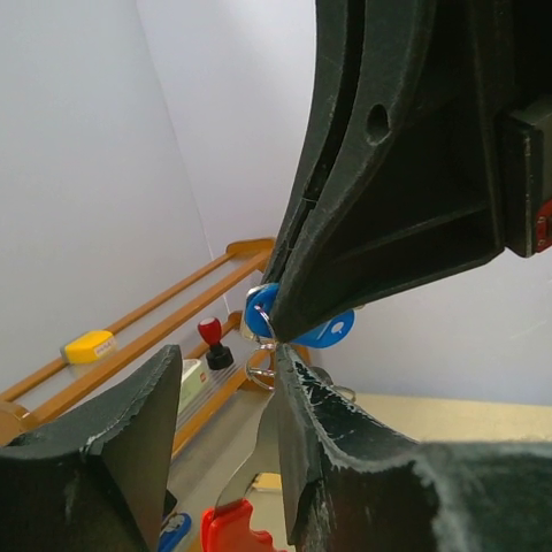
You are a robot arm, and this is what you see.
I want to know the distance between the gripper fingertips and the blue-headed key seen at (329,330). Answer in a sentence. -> I'd put it at 4.4cm.
